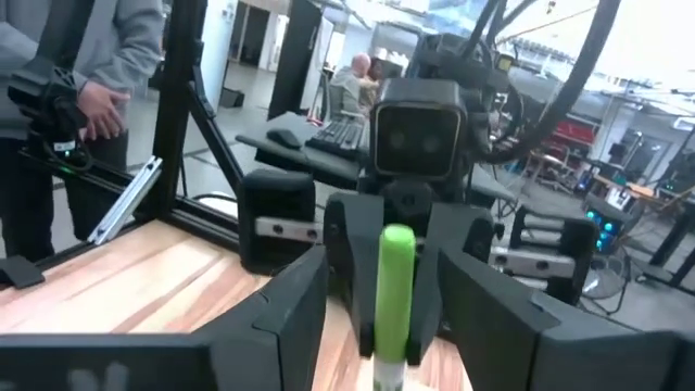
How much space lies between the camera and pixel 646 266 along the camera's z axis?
362.7cm

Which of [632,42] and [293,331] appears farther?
[632,42]

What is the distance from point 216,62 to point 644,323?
15.299 ft

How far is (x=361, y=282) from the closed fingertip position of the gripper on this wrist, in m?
0.032

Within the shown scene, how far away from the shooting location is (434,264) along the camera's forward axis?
5.70 inches

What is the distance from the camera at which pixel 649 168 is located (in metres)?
4.102

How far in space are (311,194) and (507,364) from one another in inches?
5.73

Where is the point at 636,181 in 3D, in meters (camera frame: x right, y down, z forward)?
(3.437, -0.177, 4.147)

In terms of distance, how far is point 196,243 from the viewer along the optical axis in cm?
56.1

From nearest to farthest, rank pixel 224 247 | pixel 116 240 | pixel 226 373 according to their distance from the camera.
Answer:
pixel 226 373 → pixel 116 240 → pixel 224 247

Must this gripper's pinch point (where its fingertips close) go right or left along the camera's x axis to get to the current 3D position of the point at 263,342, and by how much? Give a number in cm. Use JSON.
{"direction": "left", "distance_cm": 2.4}

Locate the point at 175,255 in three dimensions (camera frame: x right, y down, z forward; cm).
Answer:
(-25.6, 8.7, 51.7)

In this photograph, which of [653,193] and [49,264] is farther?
[653,193]

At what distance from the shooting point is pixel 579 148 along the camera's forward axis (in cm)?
441.4

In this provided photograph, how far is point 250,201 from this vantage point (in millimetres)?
196

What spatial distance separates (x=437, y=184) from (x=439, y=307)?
7.9 centimetres

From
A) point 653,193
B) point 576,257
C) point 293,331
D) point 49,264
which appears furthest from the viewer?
point 653,193

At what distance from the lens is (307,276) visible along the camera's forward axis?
0.271 ft

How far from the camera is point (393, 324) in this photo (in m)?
0.111

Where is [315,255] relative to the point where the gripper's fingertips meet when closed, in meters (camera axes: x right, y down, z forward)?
(-0.020, -0.002, -0.012)

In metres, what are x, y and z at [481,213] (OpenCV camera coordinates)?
(0.062, 0.008, 0.165)

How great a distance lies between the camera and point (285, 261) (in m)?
0.208

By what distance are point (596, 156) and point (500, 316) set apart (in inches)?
207.68

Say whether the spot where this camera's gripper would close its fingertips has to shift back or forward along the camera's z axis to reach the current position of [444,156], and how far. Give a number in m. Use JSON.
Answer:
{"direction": "forward", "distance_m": 0.079}

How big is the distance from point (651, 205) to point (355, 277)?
4.824 meters

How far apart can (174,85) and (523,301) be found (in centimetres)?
55.6

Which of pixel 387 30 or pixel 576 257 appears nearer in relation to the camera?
pixel 576 257
